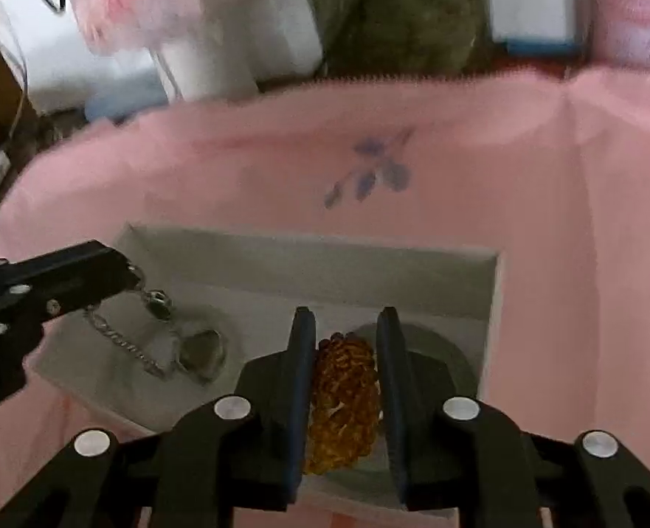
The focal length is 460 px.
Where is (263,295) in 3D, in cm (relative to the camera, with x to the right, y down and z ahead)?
(-3.1, 1.6, 22.4)

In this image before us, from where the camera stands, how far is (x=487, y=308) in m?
0.166

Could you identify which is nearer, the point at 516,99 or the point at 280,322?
the point at 280,322

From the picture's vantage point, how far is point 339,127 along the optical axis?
0.258 meters

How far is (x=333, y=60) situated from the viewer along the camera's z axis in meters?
0.271

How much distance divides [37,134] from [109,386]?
490 millimetres

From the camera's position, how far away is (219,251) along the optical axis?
0.687 ft

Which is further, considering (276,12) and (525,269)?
(276,12)

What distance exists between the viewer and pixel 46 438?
0.664 ft

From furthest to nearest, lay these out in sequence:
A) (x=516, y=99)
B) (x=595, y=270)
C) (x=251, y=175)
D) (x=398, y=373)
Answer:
(x=251, y=175) > (x=516, y=99) > (x=595, y=270) > (x=398, y=373)

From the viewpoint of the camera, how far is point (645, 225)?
18.1cm

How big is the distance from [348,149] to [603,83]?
0.545 feet

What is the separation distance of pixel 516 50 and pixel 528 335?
0.747 ft

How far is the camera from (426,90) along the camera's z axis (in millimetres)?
233

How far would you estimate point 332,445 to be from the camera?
11.7 centimetres

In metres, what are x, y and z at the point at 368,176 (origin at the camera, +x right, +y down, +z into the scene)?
(0.025, -0.051, 0.261)

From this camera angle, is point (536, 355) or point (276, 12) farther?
point (276, 12)

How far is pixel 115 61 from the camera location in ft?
1.474

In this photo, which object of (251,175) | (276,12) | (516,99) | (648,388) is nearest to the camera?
(648,388)

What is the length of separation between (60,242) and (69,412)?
154 millimetres

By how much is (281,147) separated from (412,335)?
151 mm

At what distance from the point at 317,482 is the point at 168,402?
0.081 metres

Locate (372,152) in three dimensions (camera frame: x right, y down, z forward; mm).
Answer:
(29, -68, 270)
